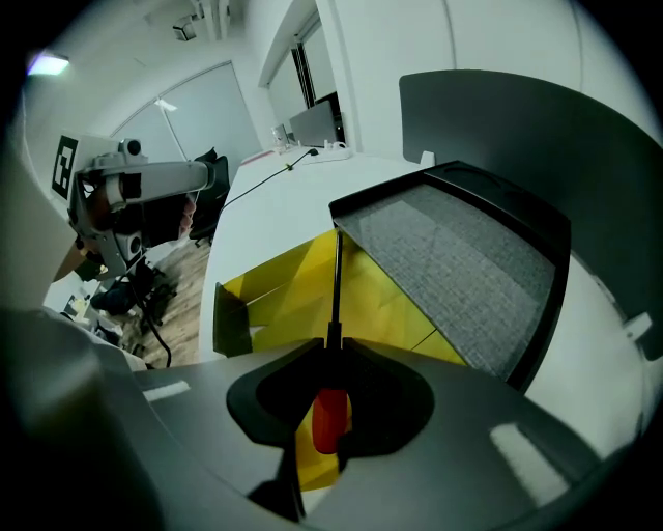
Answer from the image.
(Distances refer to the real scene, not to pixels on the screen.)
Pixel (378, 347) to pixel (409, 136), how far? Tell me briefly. Just about 506 millimetres.
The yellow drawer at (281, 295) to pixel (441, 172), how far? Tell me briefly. Just about 277 millimetres.
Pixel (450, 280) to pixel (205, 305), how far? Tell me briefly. Just about 316 millimetres.
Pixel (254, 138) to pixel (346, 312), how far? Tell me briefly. Just about 3045 millimetres.
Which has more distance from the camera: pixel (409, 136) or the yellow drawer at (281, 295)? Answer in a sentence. That would be pixel (409, 136).
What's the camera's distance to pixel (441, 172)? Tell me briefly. About 177 millimetres.
